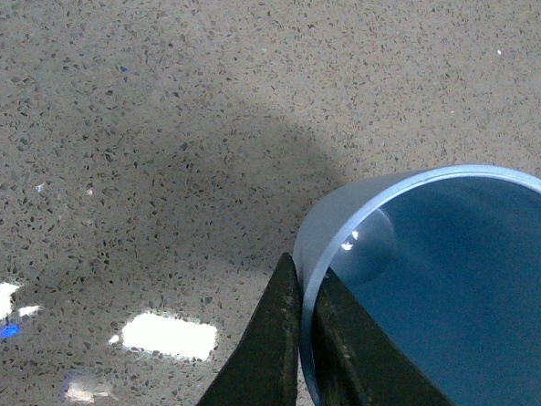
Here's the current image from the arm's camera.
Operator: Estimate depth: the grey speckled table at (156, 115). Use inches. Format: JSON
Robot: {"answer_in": 6.6}
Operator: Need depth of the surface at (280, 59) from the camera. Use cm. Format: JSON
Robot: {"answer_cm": 19.7}
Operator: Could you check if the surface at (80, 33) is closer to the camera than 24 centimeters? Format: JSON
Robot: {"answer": true}
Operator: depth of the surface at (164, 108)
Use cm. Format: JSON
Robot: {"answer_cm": 17.0}
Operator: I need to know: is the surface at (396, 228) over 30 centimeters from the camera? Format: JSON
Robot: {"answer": false}
